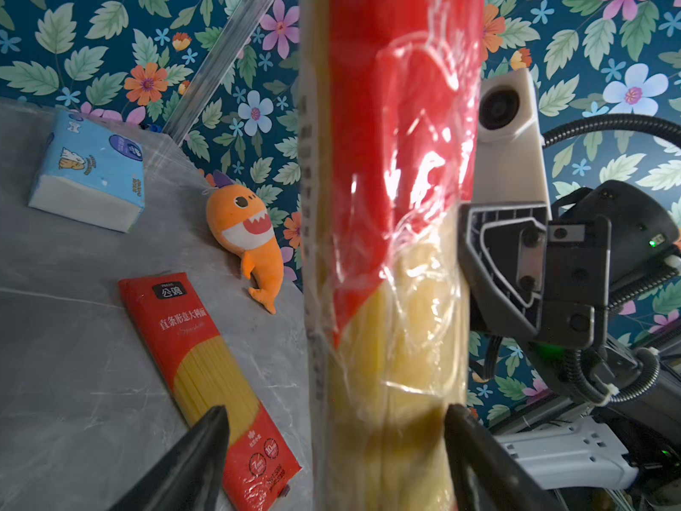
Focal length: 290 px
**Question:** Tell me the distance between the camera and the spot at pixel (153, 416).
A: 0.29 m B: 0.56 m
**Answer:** A

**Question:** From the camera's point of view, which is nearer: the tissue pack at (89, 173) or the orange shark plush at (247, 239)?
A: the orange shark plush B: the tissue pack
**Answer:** B

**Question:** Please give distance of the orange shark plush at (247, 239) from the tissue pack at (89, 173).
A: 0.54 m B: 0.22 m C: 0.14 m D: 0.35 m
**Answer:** B

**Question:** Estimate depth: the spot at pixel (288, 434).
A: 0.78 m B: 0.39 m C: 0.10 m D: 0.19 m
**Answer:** B

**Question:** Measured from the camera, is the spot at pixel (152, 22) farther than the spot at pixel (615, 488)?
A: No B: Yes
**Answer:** B

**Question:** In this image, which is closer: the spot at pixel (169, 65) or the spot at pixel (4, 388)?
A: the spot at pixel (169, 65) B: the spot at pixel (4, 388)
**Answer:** B

